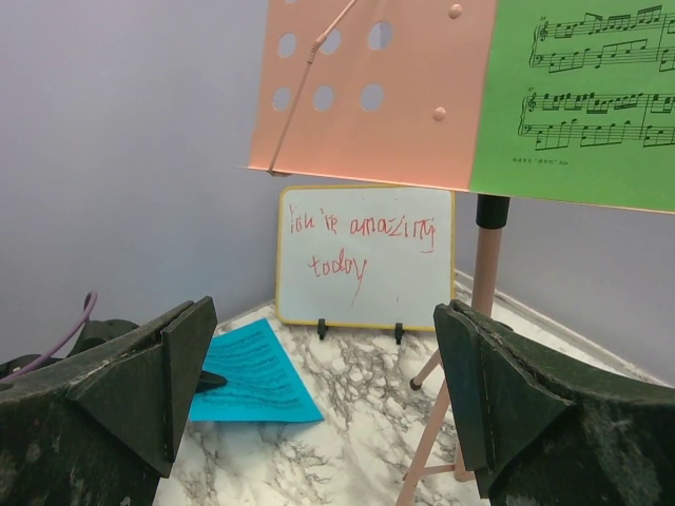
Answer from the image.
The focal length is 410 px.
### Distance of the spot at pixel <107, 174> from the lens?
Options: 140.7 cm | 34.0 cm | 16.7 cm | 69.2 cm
69.2 cm

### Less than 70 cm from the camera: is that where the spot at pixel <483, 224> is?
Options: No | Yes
Yes

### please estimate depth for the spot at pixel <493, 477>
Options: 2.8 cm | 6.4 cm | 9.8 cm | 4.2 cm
9.8 cm

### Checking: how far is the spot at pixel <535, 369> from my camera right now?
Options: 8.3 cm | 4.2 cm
8.3 cm

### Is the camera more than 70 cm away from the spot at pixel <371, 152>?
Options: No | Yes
No

